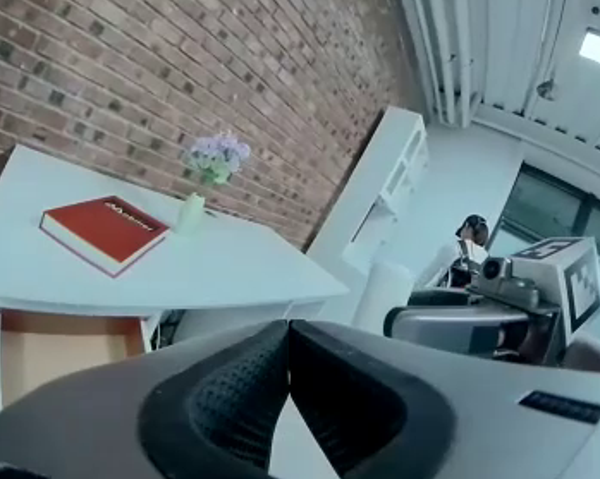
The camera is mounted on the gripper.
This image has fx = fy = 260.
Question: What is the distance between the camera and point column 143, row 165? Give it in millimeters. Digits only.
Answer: 863

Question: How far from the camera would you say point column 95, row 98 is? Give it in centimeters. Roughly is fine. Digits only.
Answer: 61

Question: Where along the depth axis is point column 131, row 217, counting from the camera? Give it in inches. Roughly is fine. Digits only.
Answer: 22

